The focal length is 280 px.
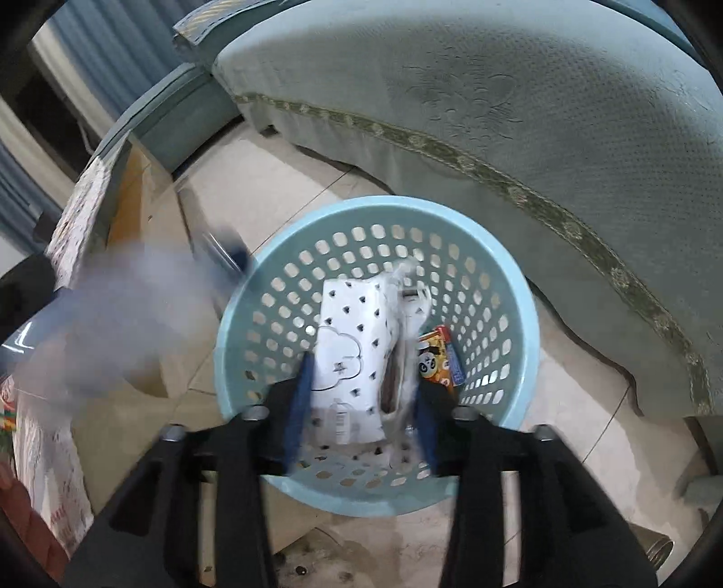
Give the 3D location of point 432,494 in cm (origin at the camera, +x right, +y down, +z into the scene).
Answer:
(4.7, 13.2, 14.4)

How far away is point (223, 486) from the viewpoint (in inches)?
1.85

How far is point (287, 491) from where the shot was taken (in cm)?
16.1

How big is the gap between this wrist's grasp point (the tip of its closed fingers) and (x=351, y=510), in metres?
0.115

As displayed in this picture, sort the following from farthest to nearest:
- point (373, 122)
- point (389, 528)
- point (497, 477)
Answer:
point (373, 122) > point (389, 528) > point (497, 477)

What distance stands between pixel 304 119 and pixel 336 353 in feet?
2.110

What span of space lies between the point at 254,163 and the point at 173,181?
22.75 inches

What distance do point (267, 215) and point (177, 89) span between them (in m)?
0.848

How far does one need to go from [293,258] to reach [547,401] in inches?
16.30

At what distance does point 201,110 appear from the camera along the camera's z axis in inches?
35.11

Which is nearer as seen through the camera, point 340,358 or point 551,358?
point 340,358

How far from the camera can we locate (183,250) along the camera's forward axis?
1.822 ft

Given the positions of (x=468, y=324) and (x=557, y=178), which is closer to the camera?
(x=557, y=178)

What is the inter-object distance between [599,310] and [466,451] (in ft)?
1.184

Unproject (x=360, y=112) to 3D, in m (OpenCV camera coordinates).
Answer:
(-0.001, -0.303, 0.395)

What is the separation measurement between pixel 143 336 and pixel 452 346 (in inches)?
15.44

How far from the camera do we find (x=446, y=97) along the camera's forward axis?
24.9 cm

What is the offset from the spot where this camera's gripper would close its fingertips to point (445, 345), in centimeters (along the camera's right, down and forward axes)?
(10.8, 3.1, 21.8)

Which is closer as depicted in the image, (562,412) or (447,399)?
(447,399)

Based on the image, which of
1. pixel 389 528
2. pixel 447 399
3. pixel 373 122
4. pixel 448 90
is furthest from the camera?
pixel 373 122

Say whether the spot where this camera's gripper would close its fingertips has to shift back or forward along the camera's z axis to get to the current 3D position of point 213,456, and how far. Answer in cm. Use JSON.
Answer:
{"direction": "back", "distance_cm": 6.8}

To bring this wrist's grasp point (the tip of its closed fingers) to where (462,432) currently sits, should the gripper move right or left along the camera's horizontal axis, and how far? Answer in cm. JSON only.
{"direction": "right", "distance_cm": 2.9}

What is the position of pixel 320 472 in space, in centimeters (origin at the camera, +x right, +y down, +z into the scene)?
(-3.3, 14.5, 19.1)

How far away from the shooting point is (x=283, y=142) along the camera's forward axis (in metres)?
0.837

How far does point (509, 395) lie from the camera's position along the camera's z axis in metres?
0.164

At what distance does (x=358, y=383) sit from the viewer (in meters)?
0.106

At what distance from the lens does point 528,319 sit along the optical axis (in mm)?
171
